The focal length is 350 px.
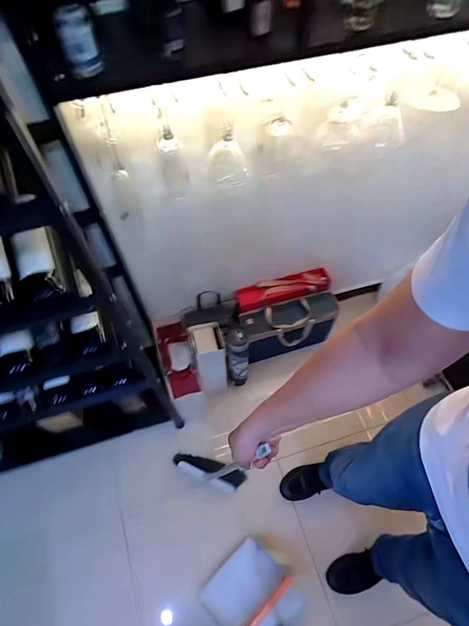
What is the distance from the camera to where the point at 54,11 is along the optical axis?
1.632ft

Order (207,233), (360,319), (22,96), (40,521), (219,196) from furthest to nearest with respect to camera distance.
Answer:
(40,521) > (207,233) > (219,196) > (22,96) > (360,319)

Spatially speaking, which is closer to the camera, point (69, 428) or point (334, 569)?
point (334, 569)

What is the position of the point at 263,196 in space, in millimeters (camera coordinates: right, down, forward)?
(80, -300, 974)

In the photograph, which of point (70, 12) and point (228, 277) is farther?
point (228, 277)

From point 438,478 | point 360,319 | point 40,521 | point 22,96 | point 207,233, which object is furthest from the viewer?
point 40,521

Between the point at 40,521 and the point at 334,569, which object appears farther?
the point at 40,521

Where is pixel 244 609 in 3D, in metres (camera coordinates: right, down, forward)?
(0.030, 0.912, 0.953)

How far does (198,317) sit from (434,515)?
1.051 metres

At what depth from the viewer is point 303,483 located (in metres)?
1.188

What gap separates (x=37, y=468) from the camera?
1.262m

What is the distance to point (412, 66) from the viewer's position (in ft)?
2.388

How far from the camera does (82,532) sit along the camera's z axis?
1229 millimetres

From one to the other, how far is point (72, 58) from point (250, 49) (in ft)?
0.837

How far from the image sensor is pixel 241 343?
1.151 metres

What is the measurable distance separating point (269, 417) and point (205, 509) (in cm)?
94.6

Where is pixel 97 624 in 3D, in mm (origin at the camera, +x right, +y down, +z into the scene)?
(-479, 1092, 1088)

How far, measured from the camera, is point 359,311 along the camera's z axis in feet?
5.584

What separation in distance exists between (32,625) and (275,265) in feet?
4.892

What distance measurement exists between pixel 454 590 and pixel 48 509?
4.368 feet

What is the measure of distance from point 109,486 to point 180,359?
0.589m

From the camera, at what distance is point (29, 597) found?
3.596 ft

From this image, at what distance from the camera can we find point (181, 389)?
115.9 centimetres
